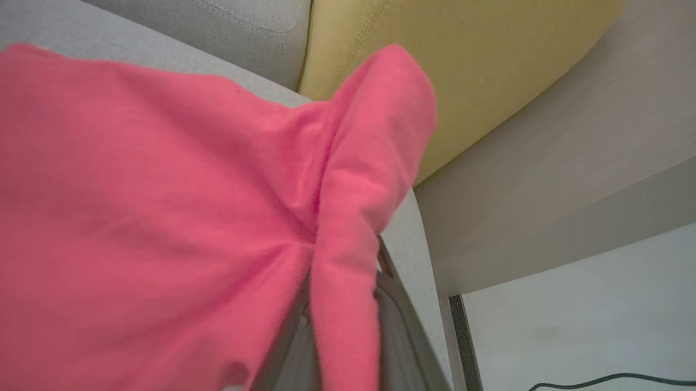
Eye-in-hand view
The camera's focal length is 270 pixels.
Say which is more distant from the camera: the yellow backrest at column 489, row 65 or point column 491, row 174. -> Point column 491, row 174
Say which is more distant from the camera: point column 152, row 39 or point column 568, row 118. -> Point column 568, row 118
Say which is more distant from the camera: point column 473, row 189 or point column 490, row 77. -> Point column 473, row 189
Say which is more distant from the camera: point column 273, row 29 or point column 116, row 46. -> Point column 273, row 29
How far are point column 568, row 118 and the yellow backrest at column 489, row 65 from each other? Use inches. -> About 6 inches
